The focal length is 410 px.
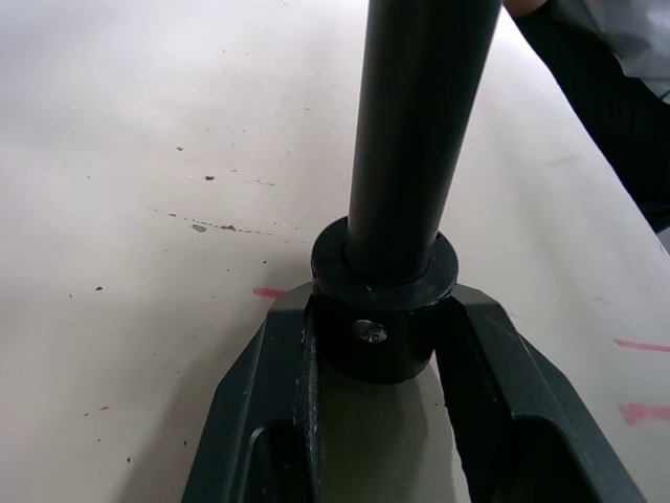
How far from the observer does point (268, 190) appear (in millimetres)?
143

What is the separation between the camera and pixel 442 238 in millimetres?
84

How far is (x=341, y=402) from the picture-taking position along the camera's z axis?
0.308ft

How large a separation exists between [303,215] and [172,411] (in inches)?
2.81

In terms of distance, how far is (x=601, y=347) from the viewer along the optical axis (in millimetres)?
117

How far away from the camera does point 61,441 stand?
82 mm

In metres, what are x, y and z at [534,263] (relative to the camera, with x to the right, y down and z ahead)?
(0.068, 0.004, 0.138)

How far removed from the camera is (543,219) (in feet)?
0.52

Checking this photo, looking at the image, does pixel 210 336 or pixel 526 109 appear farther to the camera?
pixel 526 109

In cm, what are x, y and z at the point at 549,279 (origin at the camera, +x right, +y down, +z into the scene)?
(7.0, 0.9, 13.4)

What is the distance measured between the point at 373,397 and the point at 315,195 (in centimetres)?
7.5

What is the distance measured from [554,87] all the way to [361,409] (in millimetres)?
244

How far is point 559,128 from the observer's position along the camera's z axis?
217 mm

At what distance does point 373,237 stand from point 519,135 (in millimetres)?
168

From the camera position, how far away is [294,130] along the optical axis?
17.3 cm

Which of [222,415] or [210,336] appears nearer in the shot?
[222,415]

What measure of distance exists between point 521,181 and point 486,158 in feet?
0.06

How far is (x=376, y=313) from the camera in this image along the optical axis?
2.85 inches

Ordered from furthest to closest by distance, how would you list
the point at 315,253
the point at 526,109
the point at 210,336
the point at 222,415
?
1. the point at 526,109
2. the point at 210,336
3. the point at 315,253
4. the point at 222,415

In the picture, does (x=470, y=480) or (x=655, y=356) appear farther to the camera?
(x=655, y=356)

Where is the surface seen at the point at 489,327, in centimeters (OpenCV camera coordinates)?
(2.6, 1.3, 7.0)

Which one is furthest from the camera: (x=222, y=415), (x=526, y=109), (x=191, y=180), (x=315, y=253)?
(x=526, y=109)

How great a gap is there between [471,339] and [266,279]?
0.210ft
